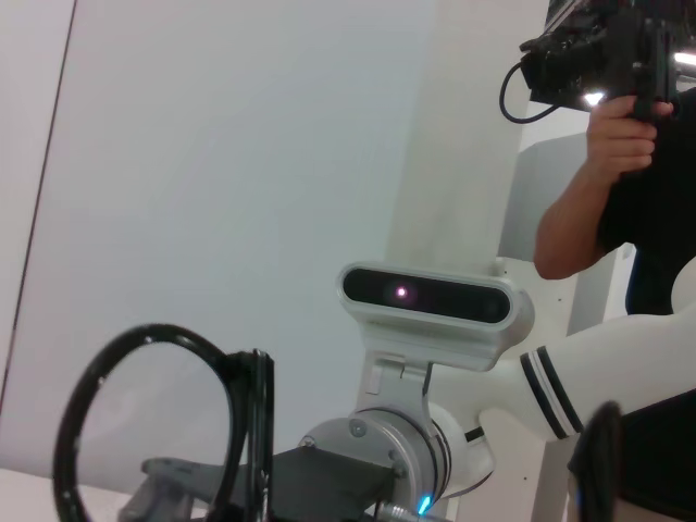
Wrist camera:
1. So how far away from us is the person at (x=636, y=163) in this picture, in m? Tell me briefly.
Relative to the camera, the person at (x=636, y=163) sits at a depth of 0.658m.
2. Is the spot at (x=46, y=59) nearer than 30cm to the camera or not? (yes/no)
no
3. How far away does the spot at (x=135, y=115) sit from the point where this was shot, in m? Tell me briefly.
From the lens, the spot at (x=135, y=115) is about 0.720m away.
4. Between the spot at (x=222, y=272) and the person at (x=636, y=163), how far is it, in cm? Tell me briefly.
distance from the person at (x=636, y=163) to the spot at (x=222, y=272) is roughly 44.2cm
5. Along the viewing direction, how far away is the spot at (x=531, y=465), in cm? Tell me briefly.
The distance from the camera to the spot at (x=531, y=465) is 169.9cm.
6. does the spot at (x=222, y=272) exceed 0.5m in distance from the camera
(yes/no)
yes
